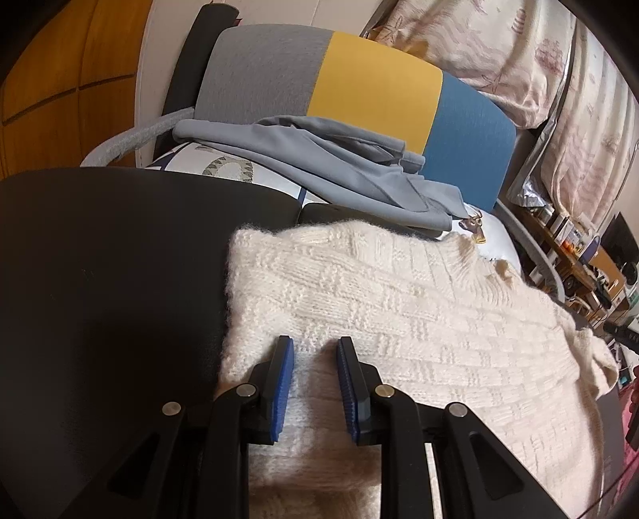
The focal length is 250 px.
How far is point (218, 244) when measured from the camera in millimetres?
180

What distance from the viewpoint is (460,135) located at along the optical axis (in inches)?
23.99

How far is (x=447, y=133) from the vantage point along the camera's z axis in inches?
24.01

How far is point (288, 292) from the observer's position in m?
0.133

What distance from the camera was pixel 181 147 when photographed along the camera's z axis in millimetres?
488

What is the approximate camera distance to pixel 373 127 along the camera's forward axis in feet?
2.038

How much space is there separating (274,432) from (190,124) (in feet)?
2.403

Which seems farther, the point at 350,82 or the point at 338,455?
the point at 350,82

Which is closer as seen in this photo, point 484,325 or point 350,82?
point 484,325

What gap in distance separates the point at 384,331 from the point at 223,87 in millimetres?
834

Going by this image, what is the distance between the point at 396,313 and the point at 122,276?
7.43 inches

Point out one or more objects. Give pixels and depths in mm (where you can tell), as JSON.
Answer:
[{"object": "grey garment", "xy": [320, 160], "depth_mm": 506}, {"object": "cream knit sweater", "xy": [399, 311], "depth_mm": 149}, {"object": "black table", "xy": [100, 280]}]

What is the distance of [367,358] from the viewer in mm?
124

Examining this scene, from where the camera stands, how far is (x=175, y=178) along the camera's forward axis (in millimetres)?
238

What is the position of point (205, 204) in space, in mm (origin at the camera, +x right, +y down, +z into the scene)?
(-105, -71, 213)

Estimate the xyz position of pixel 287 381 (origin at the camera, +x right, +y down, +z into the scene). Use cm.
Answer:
(-1.1, 4.1, 9.2)

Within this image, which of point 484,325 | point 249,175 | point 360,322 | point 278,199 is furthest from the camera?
point 249,175

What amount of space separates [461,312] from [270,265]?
15.0cm
